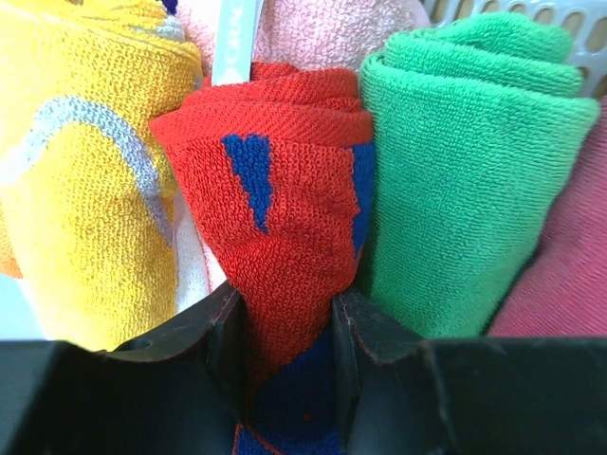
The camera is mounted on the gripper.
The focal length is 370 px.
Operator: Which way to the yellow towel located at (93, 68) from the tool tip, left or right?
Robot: left
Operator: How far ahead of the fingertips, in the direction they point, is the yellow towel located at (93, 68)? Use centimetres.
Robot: around 1.6 cm
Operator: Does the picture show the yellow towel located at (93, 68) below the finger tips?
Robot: no
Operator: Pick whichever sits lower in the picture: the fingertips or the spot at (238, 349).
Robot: the spot at (238, 349)
